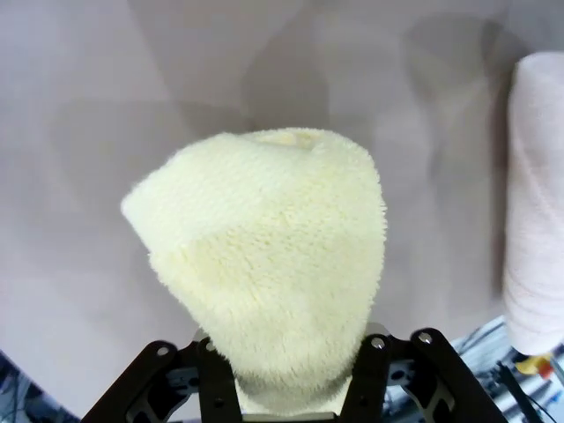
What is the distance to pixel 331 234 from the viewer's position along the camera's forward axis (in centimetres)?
9.4

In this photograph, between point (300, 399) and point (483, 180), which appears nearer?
point (300, 399)

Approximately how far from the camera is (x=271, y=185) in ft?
0.309

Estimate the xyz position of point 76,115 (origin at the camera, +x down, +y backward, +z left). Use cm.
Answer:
(-5.2, -13.5, 10.6)

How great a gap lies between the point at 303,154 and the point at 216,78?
68 millimetres

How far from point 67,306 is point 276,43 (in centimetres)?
22.1

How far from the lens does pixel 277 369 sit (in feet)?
0.317

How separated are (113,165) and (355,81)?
13.0 centimetres

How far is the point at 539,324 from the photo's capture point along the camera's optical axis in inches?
6.65

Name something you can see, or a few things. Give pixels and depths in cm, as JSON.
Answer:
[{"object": "cream towel", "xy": [538, 221], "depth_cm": 13.6}, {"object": "yellow roll", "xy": [265, 265], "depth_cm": 9.2}]

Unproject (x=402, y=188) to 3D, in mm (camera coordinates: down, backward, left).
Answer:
(-16, -172, -68)

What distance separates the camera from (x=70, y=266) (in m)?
0.177

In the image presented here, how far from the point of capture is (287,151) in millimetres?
101

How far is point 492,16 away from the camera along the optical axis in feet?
0.410

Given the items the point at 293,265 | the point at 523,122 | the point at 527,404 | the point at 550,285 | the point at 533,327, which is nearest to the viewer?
the point at 293,265

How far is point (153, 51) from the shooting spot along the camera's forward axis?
127 mm

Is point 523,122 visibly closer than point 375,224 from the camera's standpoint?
No

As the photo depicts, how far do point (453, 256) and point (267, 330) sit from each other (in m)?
0.163
